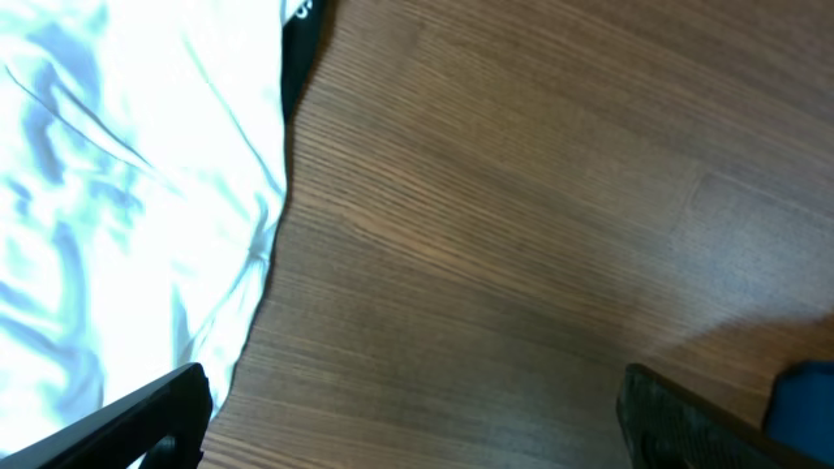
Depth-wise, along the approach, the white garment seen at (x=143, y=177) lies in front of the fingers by 9.1 centimeters.
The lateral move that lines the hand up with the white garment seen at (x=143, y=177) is 11.0 centimeters left.
